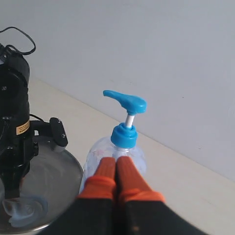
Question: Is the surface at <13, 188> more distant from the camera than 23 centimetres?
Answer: Yes.

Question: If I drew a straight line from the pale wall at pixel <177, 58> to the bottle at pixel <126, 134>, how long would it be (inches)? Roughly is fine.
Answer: Roughly 14 inches.

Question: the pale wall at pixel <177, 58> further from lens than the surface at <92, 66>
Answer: No.

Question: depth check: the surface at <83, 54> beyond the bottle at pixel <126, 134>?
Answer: Yes.

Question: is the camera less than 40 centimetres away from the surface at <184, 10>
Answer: No.

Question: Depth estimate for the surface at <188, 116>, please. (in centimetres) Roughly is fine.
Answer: Roughly 66 centimetres.

